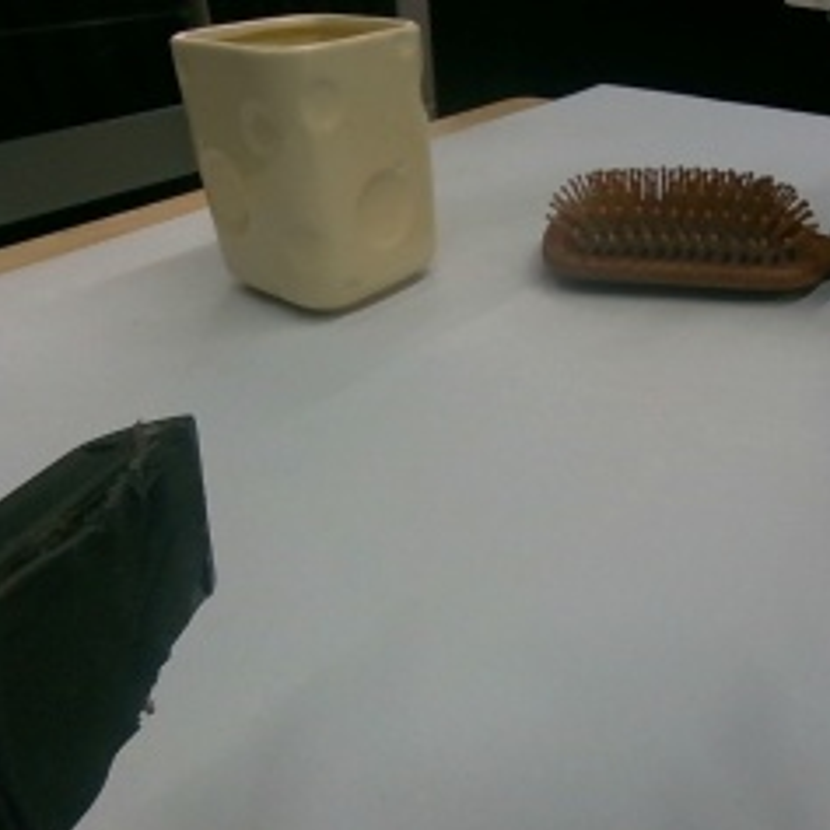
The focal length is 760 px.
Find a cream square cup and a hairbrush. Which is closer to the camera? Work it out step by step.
Cream square cup: at (302, 82), depth ~ 27.9 cm
Hairbrush: at (695, 229), depth ~ 33.5 cm
Depths: 27.9 < 33.5
Answer: cream square cup
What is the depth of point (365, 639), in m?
0.19
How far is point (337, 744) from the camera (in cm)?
16.9
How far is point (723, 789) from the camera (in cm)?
15.9
